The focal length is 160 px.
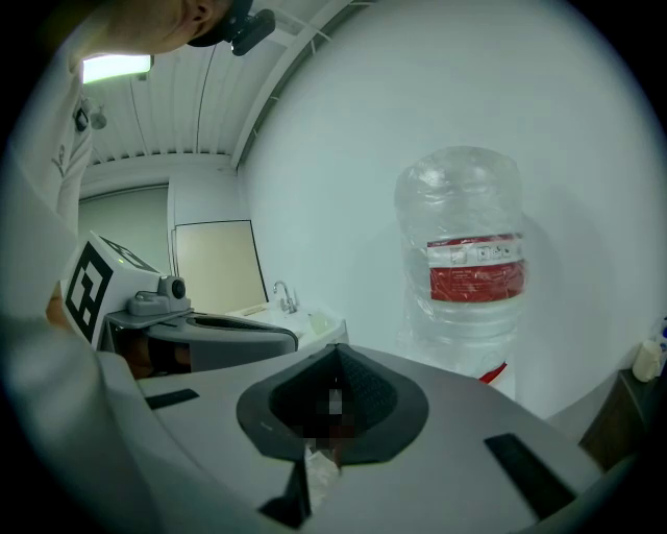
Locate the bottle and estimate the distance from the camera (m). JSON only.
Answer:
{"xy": [472, 260], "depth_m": 0.185}

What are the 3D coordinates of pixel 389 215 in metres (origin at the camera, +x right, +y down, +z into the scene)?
(0.194, -0.182, 0.537)

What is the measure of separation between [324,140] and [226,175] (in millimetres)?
2026

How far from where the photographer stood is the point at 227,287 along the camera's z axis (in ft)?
4.92

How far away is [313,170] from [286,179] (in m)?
0.33

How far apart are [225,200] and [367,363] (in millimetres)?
2503

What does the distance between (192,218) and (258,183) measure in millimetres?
1056

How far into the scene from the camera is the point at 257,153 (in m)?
1.39

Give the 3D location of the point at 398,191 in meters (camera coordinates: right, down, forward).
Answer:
(0.134, -0.158, 0.302)

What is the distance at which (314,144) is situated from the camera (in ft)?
2.49

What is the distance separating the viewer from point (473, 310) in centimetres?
18.9

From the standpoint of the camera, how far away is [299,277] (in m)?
1.08

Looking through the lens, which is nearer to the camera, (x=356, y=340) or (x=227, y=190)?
(x=356, y=340)

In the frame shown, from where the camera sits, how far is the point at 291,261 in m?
1.13

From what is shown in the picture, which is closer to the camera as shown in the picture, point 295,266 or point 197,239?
point 295,266

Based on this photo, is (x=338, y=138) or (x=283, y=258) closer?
(x=338, y=138)

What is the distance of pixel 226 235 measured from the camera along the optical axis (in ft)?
5.21

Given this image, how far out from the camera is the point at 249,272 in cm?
168.2
